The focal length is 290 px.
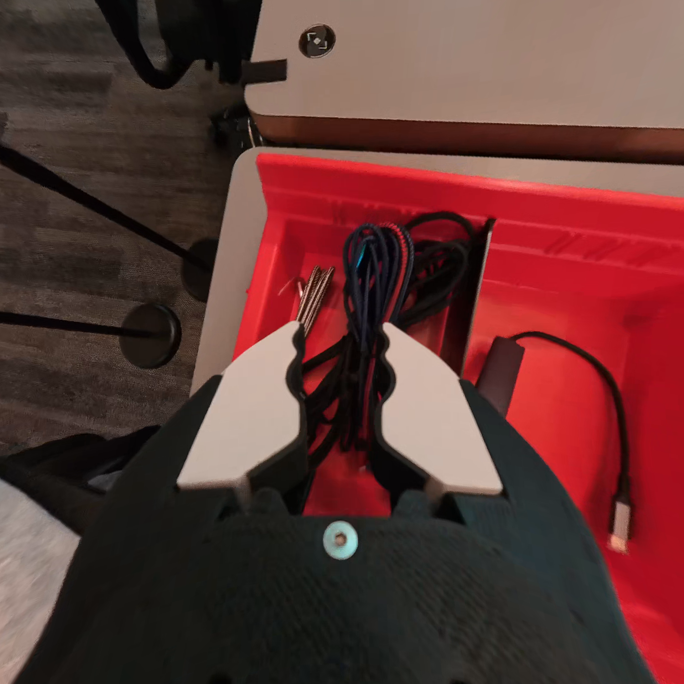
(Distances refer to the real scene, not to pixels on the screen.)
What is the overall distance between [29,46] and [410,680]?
2.324 m

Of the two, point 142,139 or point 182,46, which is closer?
point 182,46

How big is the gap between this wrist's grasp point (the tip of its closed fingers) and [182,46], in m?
0.759

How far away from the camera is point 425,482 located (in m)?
0.065

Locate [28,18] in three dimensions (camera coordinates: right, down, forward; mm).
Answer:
(-1418, -1463, 1297)

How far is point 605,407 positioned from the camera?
0.213 meters

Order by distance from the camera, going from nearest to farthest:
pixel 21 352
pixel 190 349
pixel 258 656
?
pixel 258 656 < pixel 190 349 < pixel 21 352

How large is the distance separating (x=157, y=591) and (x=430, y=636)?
41 mm

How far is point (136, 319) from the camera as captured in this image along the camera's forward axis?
106.9cm

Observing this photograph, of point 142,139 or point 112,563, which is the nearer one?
point 112,563

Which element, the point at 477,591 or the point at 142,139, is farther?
the point at 142,139

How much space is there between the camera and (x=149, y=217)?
3.711 feet

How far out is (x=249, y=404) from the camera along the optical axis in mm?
83

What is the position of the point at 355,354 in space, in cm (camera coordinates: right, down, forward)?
(1.0, 0.9, 20.6)

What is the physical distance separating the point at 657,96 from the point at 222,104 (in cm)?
136.1

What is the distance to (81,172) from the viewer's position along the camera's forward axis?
3.907 ft

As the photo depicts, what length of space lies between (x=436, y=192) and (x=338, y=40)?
0.236 meters

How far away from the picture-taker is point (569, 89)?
0.763 ft

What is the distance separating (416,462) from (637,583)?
0.223 m

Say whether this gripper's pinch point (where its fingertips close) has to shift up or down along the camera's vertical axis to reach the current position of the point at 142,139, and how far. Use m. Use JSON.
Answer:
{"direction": "up", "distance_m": 0.814}

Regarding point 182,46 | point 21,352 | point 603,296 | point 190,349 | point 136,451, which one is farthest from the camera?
point 21,352

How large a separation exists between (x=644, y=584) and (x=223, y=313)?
348mm

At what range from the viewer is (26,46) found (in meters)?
1.283

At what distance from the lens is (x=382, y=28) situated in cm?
26.1

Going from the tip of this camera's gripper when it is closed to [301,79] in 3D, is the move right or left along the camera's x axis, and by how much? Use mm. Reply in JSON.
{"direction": "left", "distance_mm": 37}

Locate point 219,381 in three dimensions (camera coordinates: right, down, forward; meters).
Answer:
(-0.039, 0.013, 0.091)

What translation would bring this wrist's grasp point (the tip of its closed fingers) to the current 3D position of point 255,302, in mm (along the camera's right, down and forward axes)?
(-63, -21, 63)
